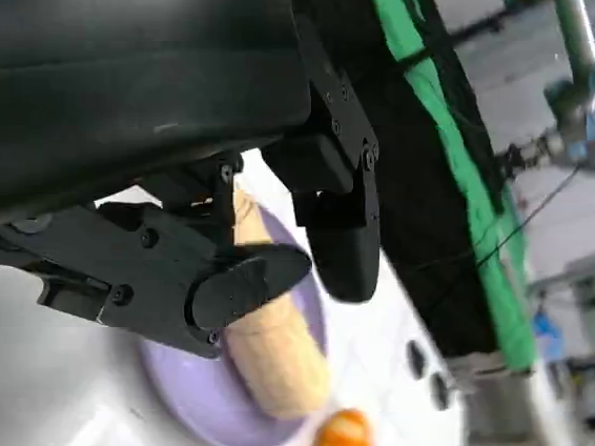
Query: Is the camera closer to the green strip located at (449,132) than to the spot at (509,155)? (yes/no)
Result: Yes.
